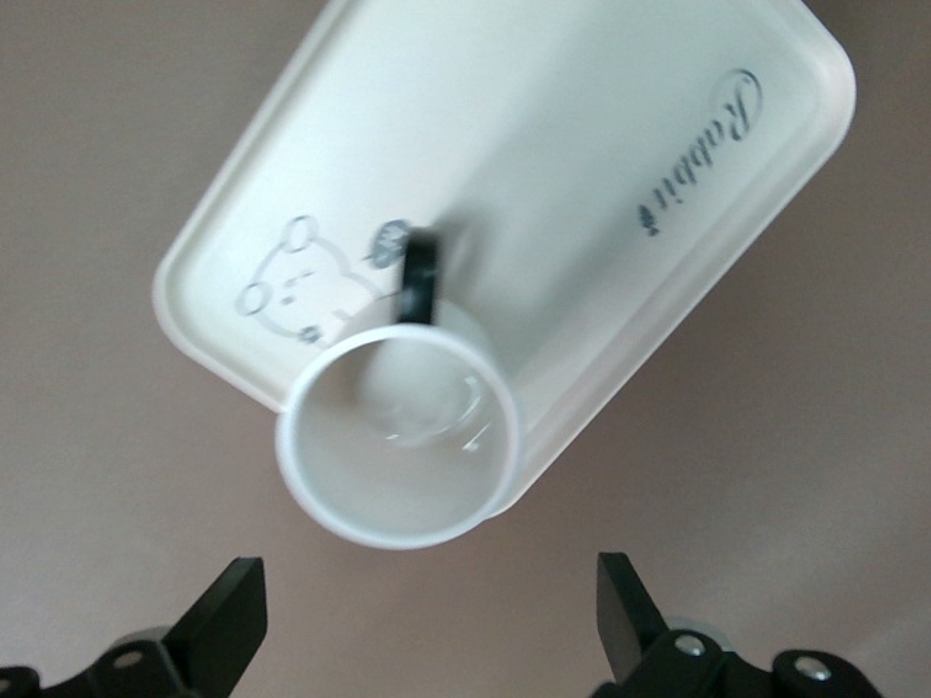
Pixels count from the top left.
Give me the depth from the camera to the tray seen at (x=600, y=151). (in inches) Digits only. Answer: 11
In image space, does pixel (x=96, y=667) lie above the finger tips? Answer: no
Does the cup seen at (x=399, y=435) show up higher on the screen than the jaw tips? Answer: yes
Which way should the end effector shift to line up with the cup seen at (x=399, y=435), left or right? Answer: left
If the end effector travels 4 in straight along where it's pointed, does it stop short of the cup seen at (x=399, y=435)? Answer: yes
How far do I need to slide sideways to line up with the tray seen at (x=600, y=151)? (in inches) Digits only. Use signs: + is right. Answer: 3
